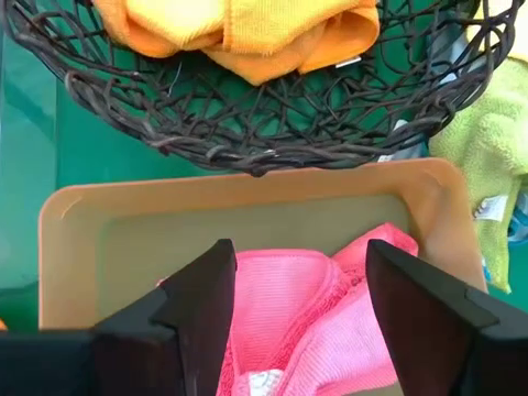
To bring the pale green towel located at <506, 141> into line with the stationary gripper, toward which side of the picture should it be moved?
A) left
B) right
Answer: A) left
i want the pale green towel located at <506, 141> where the yellow towel located at <266, 37> is. how far left/right, up/down and forward/back in camera terms?
A) left 14.9 centimetres, down 6.8 centimetres and forward 1.1 centimetres
B) right 14.9 centimetres, down 6.8 centimetres and forward 1.1 centimetres
C) left 14.9 centimetres, up 6.8 centimetres and forward 1.1 centimetres
D) right 14.9 centimetres, up 6.8 centimetres and forward 1.1 centimetres
Answer: C) left 14.9 centimetres, up 6.8 centimetres and forward 1.1 centimetres
